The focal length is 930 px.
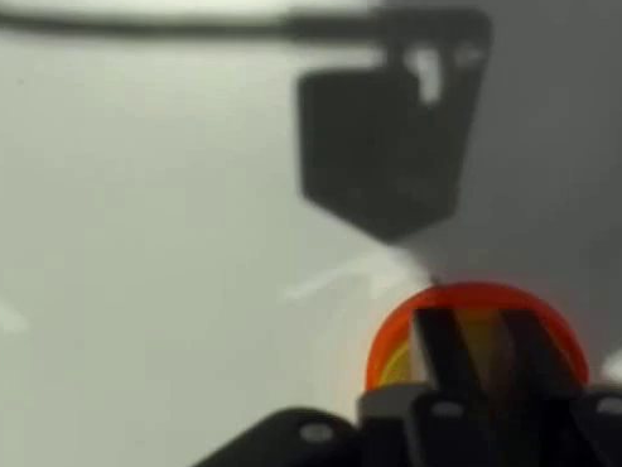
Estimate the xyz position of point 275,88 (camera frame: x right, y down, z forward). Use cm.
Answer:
(-0.7, -3.0, 19.3)

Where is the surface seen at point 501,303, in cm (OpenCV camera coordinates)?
(4.2, 1.6, 20.5)

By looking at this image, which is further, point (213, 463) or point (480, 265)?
point (480, 265)

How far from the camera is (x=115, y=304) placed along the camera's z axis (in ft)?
0.723

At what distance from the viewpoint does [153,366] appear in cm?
22.8

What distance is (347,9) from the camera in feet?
0.604

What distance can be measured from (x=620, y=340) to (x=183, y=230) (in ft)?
0.340

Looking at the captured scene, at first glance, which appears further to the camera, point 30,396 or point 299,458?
point 30,396

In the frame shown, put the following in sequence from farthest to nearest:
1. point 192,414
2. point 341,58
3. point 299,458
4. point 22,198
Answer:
1. point 192,414
2. point 22,198
3. point 341,58
4. point 299,458

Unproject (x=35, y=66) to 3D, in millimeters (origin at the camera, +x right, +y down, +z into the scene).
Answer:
(-58, -35, 194)

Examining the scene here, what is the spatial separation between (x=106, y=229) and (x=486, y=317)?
8.7 cm

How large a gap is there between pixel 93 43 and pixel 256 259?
0.194 ft

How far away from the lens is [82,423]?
0.238 m

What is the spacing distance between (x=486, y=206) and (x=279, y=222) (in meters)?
0.046

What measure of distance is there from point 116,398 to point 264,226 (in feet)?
0.208

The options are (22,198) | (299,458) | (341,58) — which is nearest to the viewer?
(299,458)

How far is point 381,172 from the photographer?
20.0 centimetres

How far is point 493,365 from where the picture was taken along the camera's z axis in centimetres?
17.5

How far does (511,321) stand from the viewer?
0.161 meters

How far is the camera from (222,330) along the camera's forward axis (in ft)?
0.726

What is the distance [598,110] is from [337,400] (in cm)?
9.3

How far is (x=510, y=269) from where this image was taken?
0.682 ft

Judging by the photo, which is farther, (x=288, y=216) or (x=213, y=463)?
(x=288, y=216)
